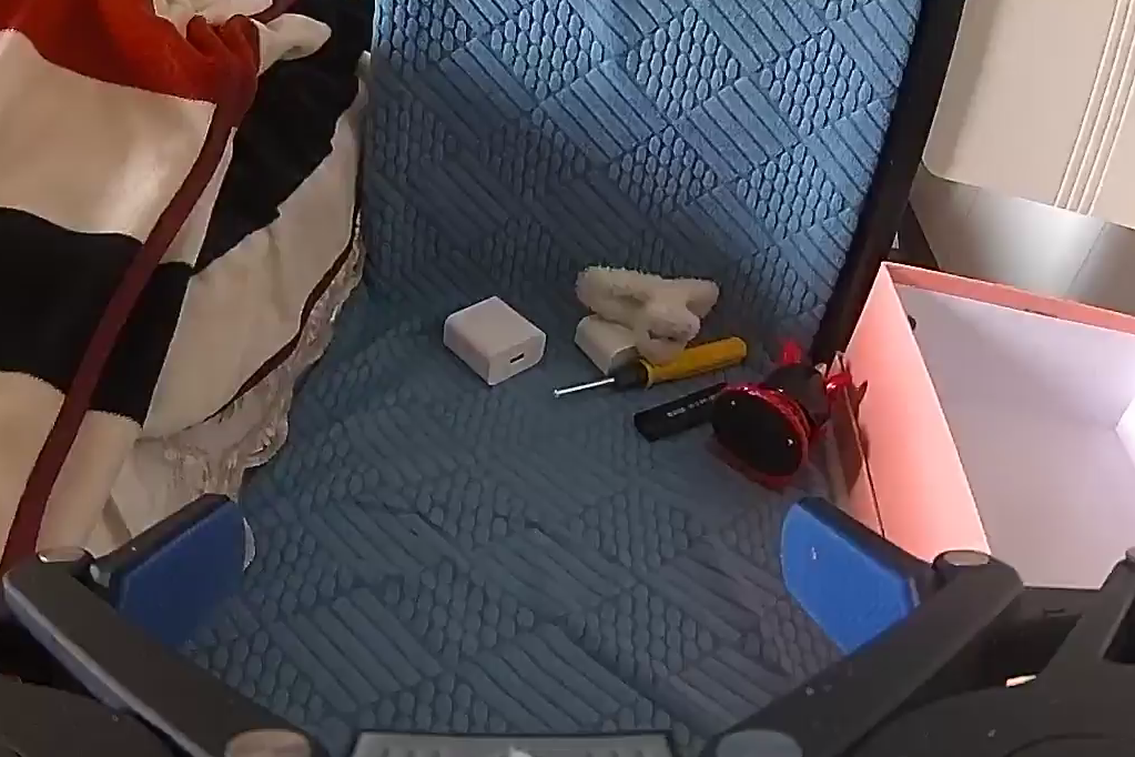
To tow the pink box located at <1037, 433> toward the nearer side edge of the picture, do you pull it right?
yes
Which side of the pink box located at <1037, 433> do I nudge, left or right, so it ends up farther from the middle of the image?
left
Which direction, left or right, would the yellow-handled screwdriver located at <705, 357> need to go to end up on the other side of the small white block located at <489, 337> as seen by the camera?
left
